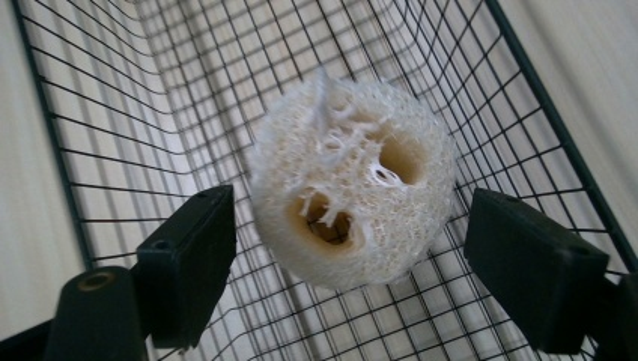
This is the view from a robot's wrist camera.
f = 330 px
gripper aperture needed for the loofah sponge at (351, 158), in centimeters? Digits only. 5.8
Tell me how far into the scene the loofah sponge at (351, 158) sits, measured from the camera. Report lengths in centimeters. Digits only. 9.2
